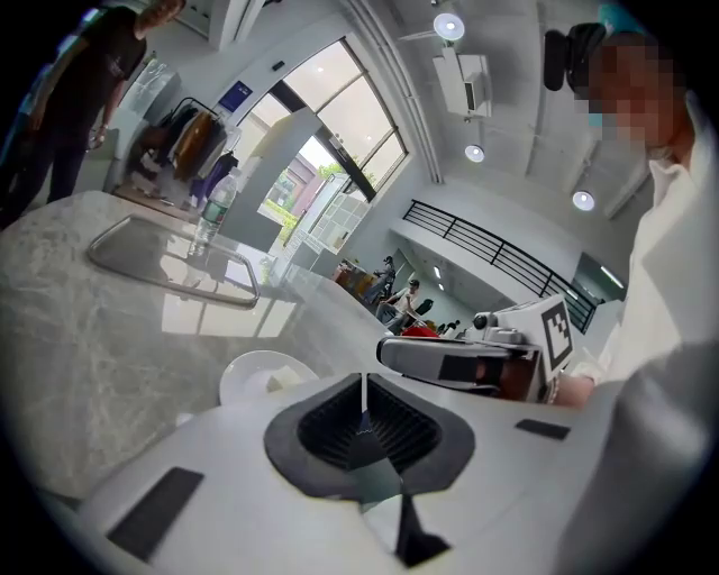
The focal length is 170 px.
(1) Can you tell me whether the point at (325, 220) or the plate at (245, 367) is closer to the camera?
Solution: The plate at (245, 367).
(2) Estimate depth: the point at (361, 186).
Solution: 395.5 cm.
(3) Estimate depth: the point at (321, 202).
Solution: 370.8 cm.
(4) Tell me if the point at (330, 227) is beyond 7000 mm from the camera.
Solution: No.
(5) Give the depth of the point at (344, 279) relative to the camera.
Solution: 418.1 cm.
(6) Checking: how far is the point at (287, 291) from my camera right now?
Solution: 49.6 cm.
